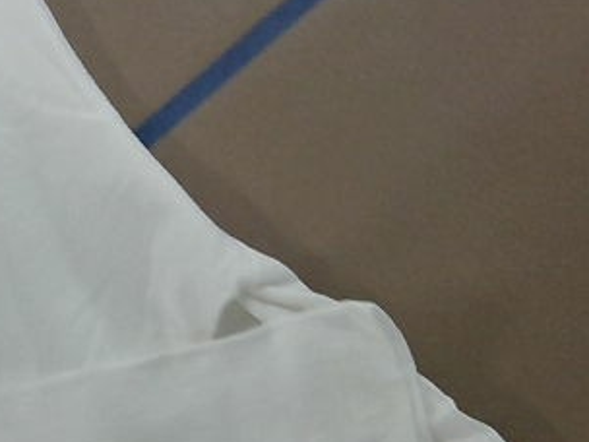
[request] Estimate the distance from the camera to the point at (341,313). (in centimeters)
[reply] ~30.5 cm.
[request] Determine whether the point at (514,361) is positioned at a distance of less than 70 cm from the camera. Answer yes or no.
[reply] Yes.
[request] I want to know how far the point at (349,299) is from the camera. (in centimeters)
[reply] ~31.5 cm.
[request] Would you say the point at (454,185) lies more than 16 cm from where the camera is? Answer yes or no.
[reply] Yes.
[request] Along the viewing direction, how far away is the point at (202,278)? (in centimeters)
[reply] ~31.9 cm.
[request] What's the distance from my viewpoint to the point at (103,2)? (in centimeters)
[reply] ~36.0 cm.
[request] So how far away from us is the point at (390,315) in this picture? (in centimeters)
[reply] ~31.1 cm.
